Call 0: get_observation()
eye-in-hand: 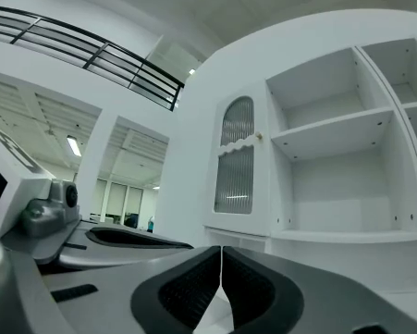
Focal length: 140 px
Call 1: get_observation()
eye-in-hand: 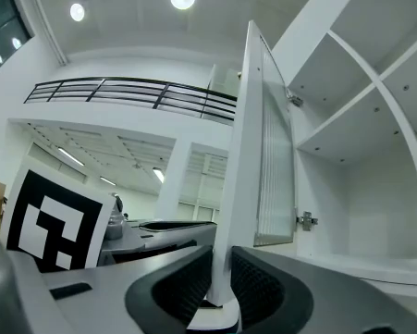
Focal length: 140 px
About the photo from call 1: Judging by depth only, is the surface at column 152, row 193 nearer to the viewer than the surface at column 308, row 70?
No.
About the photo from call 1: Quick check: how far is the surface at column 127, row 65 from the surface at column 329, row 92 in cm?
I'd say 407.8 cm.
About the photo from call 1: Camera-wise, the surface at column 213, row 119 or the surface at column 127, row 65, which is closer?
The surface at column 213, row 119, it seems.
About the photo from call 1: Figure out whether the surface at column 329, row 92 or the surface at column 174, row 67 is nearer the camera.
The surface at column 329, row 92 is closer to the camera.
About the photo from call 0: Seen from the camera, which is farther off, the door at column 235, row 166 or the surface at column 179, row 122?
The surface at column 179, row 122 lies farther out.
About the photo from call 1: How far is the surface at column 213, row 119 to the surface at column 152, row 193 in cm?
About 332.6 cm apart.
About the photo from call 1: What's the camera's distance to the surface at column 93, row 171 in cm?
398.6 cm from the camera.
